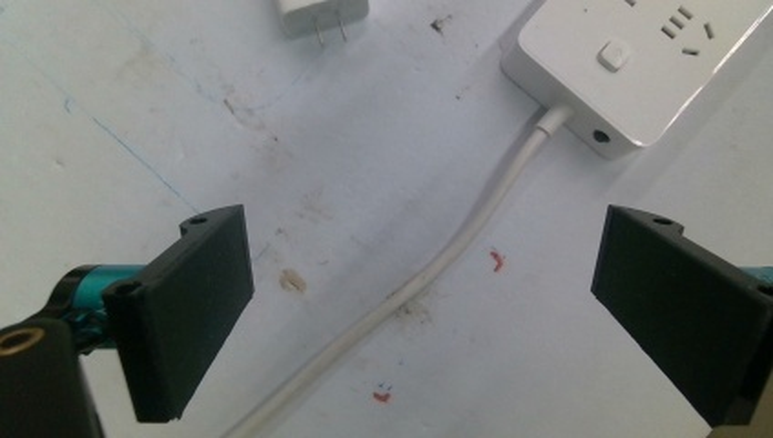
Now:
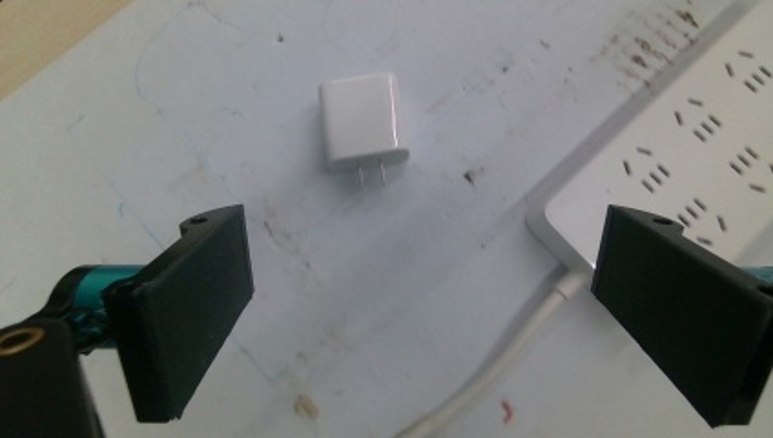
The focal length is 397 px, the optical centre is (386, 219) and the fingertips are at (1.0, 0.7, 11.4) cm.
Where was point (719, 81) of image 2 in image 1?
out of view
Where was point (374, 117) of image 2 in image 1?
out of view
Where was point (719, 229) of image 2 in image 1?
[705, 37]
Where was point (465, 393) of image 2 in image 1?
[453, 247]
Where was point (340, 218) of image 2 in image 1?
[304, 86]
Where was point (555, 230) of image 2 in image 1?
[531, 60]
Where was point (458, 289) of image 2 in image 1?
[436, 144]
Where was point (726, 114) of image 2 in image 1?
out of view
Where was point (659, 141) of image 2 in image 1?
out of view
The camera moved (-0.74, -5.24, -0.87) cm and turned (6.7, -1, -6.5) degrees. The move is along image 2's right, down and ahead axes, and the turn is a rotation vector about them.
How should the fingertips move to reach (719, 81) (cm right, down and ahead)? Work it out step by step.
Same point in image 1: out of view, so can't triangulate
Depth ≈ 21.9 cm
Right of the camera ≈ 18.5 cm
Down from the camera ≈ -7.7 cm
From the fingertips = (right, down, depth) − fingertips = (18.5, -7.7, 21.9) − (1.0, 0.7, 11.4) = (17.5, -8.4, 10.5) cm
Would closing now pinch that exact spot? no
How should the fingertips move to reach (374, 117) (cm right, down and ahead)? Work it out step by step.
Same point in image 1: out of view, so can't triangulate
Depth ≈ 22.2 cm
Right of the camera = (x − centre x) × depth / focal length = (374 − 386) × 22.2 / 397 = -0.7 cm
Down from the camera = (y − centre y) × depth / focal length = (117 − 219) × 22.2 / 397 = -5.7 cm
From the fingertips = (right, down, depth) − fingertips = (-0.7, -5.7, 22.2) − (1.0, 0.7, 11.4) = (-1.7, -6.4, 10.8) cm
Would closing now pinch that exact spot? no
